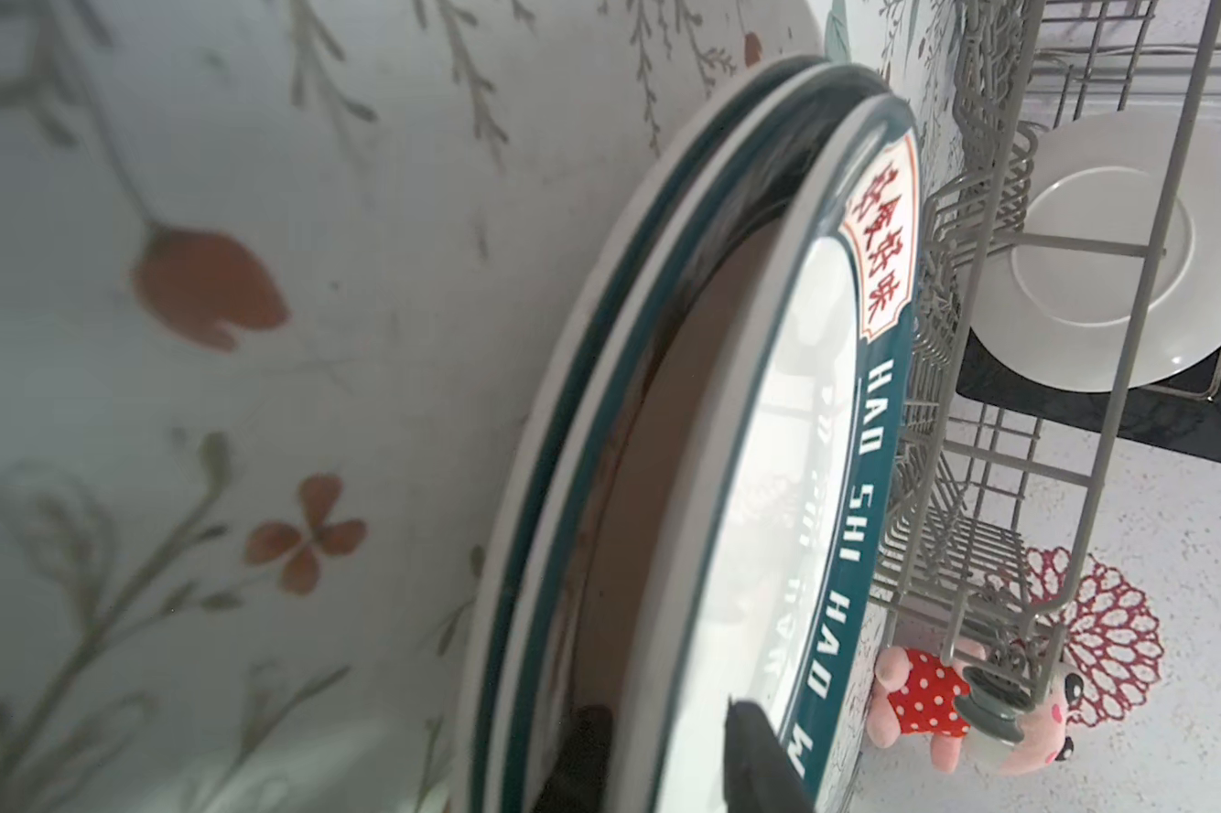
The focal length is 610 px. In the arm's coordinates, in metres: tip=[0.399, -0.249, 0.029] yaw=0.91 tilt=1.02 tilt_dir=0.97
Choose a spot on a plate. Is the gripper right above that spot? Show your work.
Plate: at (1053, 295)
Where the gripper would land: (592, 677)
Error right in the picture: about 0.413 m
Error up in the picture: about -0.030 m (measured in the arm's xy plane; from this camera angle, the point appears above the landing spot)
Picture right, in the arm's axes = (cos(yaw), sin(yaw)) = (cos(0.91), sin(0.91)) = (0.614, 0.790)
Picture up, in the arm's axes = (-sin(yaw), cos(yaw)) = (-0.790, 0.614)
Move = error right * picture right + error up * picture up = 0.413 * (0.614, 0.790) + (-0.030) * (-0.790, 0.614) = (0.277, 0.308) m
Goal = tip + move = (0.399, -0.249) + (0.277, 0.308) = (0.676, 0.059) m
Length of the move = sqrt(0.277^2 + 0.308^2) = 0.414 m
Lined up (within 0.02 m)? 0.414 >= 0.02, so no
